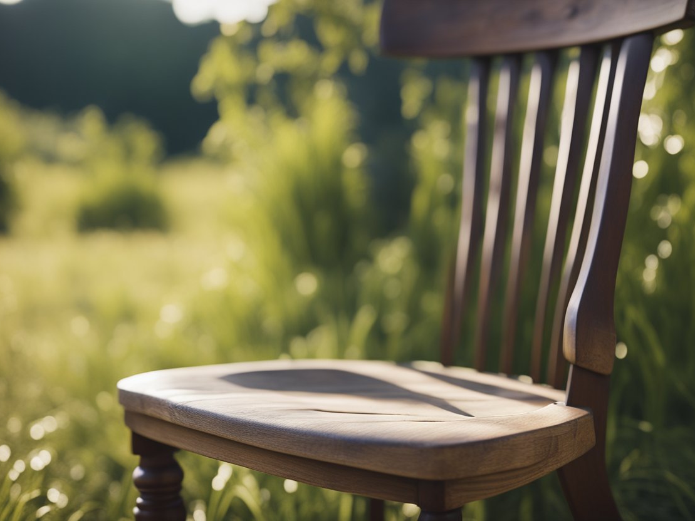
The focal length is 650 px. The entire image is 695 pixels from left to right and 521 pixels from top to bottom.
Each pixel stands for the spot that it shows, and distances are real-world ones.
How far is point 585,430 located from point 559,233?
1.16 ft

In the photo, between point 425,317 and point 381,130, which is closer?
point 425,317

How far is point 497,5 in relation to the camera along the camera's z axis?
1067 millimetres

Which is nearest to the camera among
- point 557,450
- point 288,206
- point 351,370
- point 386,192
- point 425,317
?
point 557,450

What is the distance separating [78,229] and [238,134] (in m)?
2.64

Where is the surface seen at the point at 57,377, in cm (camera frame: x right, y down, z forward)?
(-84, 34, 190)

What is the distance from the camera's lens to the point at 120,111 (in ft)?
20.7

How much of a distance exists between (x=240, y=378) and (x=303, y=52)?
156 cm

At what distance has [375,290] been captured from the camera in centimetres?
185

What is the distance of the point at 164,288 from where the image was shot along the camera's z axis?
2.80 meters

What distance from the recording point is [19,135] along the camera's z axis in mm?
4369

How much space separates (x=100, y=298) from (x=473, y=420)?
6.47ft

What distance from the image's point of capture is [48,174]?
16.6 feet

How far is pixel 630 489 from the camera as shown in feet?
3.95

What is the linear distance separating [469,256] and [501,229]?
0.22 ft

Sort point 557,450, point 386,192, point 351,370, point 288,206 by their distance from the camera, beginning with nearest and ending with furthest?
point 557,450
point 351,370
point 288,206
point 386,192

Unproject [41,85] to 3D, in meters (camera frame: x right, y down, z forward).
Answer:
(-2.79, -1.60, 5.99)

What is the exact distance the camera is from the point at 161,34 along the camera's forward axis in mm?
6379

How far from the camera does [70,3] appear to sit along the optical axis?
6.18m

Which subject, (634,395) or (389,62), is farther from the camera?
(389,62)

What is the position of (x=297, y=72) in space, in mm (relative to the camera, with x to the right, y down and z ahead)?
(-183, -688, 2394)

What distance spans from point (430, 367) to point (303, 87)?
5.32ft
